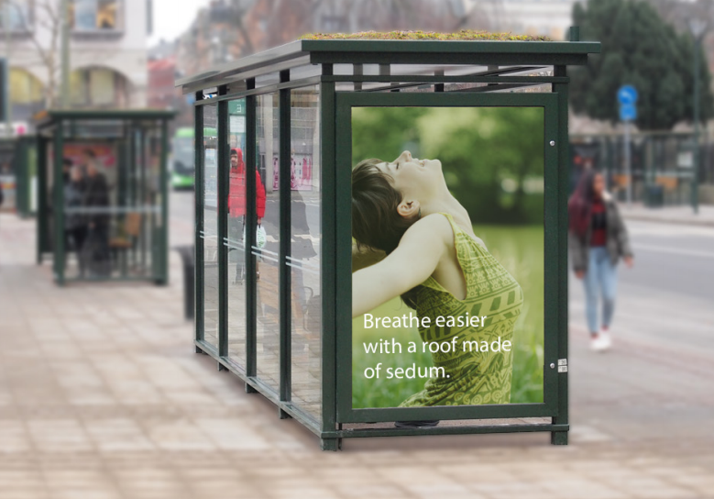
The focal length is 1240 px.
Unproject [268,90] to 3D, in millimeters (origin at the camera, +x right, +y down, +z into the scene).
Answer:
(-192, -344, 2689)

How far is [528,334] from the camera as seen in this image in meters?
2.75

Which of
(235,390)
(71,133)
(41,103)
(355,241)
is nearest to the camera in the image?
(355,241)

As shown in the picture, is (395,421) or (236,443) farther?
(236,443)

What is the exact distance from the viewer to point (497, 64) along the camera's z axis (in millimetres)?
2539

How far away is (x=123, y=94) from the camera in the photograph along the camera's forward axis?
58.5 m

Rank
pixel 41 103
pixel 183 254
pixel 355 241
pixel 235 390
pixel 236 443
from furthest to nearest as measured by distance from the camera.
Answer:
pixel 41 103, pixel 183 254, pixel 236 443, pixel 235 390, pixel 355 241

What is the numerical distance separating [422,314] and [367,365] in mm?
332

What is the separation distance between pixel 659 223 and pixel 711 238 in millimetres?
6055

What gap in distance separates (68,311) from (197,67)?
929cm

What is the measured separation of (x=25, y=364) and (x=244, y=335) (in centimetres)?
822

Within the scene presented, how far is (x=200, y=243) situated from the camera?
3.37 meters

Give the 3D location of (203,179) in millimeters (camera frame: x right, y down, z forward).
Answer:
(-401, -184, 3256)

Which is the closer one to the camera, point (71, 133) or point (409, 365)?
point (409, 365)

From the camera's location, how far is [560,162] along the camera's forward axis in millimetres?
2646

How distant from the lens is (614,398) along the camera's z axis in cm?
1020

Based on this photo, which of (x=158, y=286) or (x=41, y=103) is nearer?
(x=158, y=286)

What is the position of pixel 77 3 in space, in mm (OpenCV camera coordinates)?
(-13364, -11765, 59438)

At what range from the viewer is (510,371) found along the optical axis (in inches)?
104

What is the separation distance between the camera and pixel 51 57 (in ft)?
123

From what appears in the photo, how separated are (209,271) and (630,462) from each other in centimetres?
347

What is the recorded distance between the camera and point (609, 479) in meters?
4.80

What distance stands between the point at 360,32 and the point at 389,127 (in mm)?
249
